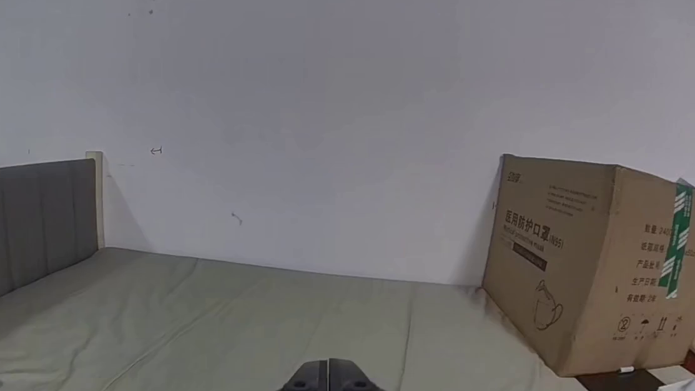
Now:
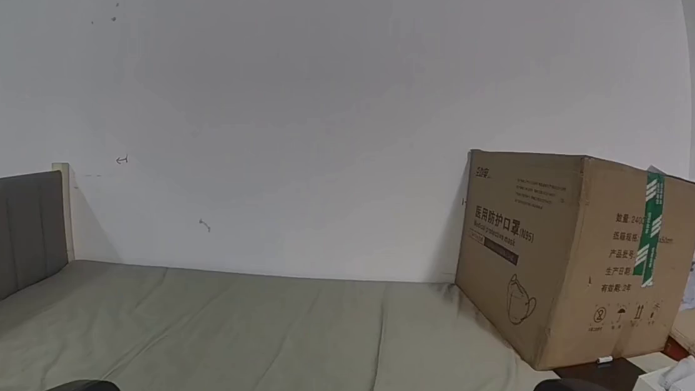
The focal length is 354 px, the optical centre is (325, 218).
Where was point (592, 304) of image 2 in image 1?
[617, 313]
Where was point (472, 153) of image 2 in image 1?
[504, 157]
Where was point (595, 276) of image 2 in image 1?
[621, 286]
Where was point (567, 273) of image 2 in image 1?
[594, 281]
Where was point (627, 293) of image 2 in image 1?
[651, 304]
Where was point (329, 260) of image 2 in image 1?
[358, 257]
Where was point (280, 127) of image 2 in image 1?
[315, 124]
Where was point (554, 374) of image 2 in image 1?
[576, 381]
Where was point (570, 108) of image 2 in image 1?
[602, 116]
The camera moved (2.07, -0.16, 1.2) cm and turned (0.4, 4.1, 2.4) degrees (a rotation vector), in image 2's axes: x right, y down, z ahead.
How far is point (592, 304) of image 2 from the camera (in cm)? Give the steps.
Match in image 1: (617, 313)
Lens distortion: too large to triangulate
Depth by eye: about 65.0 cm
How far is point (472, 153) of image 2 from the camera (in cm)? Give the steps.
Match in image 1: (504, 157)
Lens distortion: too large to triangulate
Depth by eye: about 117.8 cm
